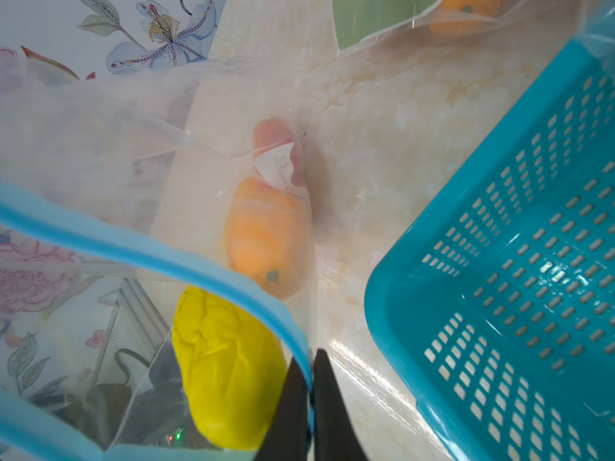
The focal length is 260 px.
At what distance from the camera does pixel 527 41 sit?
20.2cm

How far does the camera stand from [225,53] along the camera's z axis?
0.451 m

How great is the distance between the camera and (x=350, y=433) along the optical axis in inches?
2.45

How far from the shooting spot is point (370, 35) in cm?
21.9

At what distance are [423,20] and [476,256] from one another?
0.182 meters

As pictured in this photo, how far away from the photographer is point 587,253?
0.570ft

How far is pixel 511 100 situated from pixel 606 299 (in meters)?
0.152

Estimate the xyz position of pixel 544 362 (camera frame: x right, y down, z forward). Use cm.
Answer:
(16.9, 8.7, 18.2)

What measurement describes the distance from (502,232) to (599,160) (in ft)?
0.244

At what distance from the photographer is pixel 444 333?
175mm

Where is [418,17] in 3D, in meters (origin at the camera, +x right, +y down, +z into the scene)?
(0.090, -0.161, 0.200)

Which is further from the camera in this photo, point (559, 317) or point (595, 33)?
point (559, 317)

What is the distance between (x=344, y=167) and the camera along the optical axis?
29.3 cm

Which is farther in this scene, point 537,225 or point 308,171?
point 308,171

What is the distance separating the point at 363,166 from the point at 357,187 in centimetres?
2.2

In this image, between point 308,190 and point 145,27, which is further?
point 145,27

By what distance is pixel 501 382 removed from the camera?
6.50 inches
